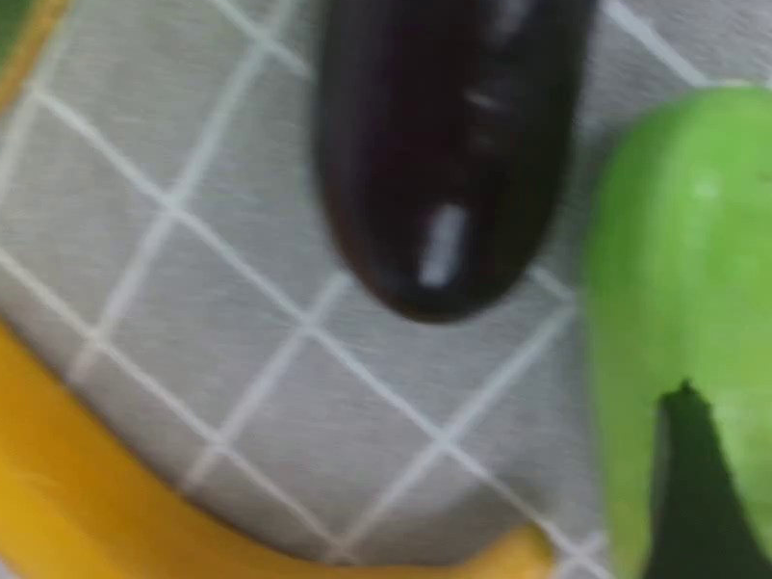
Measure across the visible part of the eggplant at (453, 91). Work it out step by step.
Real size ≈ 4.0 cm
Edge pixels: (318, 65), (574, 114)
Size in the image = sqrt((574 - 318)^2 + (114 - 65)^2) = 261 px
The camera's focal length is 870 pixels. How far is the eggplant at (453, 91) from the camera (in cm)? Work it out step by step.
Distance from the camera = focal length * real size / size in the image = 870 * 4.0 / 261 = 13.3 cm
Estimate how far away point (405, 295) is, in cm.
14.2
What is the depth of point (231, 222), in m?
0.193
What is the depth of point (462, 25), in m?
0.122
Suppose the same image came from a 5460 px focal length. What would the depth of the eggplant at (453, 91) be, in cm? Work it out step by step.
Distance from the camera = focal length * real size / size in the image = 5460 * 4.0 / 261 = 83.7 cm
